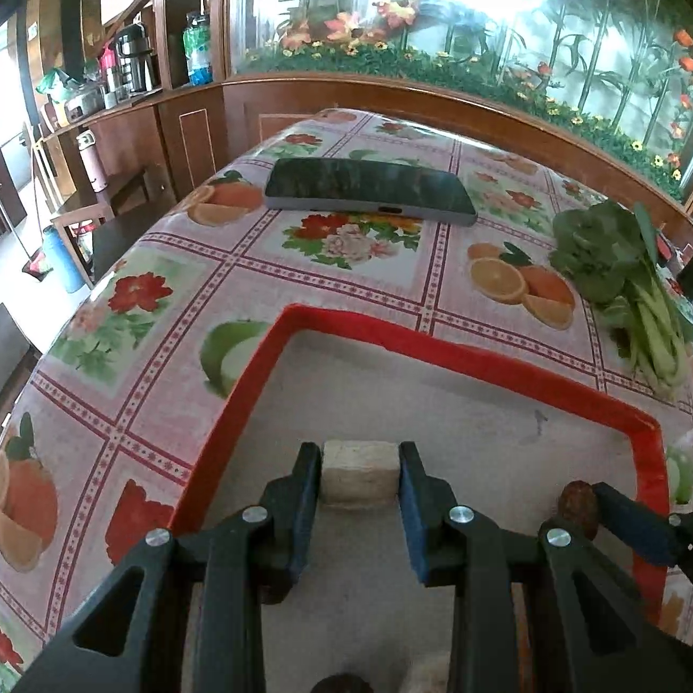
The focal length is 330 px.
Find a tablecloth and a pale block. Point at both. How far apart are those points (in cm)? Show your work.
Tablecloth: pixel (148, 299), depth: about 15.7 cm
Pale block: pixel (359, 472), depth: about 10.3 cm
Gap across the image: about 14.0 cm
Depth gap = 15.7 - 10.3 = 5.4 cm
Straight-line distance = sqrt(gap across the image^2 + depth gap^2) = sqrt(14.0^2 + 5.4^2) = 15.0 cm
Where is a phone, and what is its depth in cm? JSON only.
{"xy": [369, 191], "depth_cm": 22.2}
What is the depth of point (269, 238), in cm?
19.6
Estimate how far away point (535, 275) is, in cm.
20.6
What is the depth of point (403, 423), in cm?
13.6
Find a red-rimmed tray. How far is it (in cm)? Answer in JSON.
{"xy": [446, 349], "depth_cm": 13.1}
